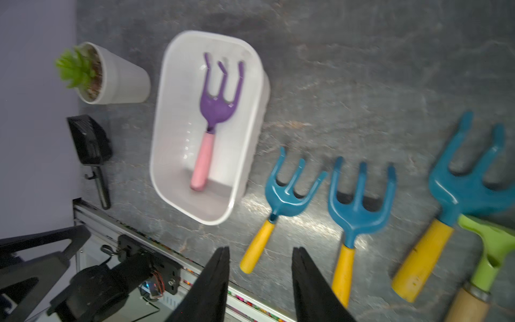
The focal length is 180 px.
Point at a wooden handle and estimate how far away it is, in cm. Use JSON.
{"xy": [415, 270], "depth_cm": 22.0}
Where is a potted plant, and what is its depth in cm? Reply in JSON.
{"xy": [108, 79], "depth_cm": 28.1}
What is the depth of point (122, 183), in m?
0.436
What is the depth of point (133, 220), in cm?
43.4
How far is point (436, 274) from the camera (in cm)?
23.1
